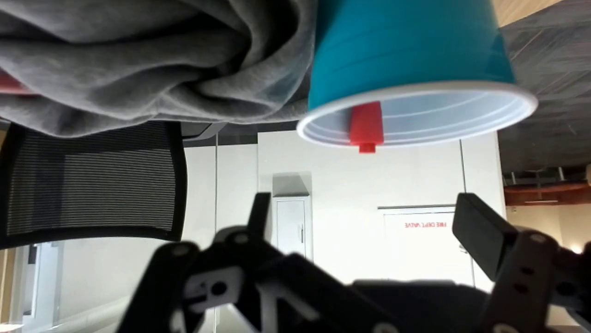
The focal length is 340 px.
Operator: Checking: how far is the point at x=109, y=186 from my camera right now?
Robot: Around 3 ft
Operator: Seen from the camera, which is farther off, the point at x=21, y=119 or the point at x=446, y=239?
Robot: The point at x=446, y=239
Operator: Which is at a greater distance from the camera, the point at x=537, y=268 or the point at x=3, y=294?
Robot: The point at x=3, y=294
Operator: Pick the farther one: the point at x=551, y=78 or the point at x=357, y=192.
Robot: The point at x=357, y=192
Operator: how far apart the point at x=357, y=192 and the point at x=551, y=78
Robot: Around 5 ft
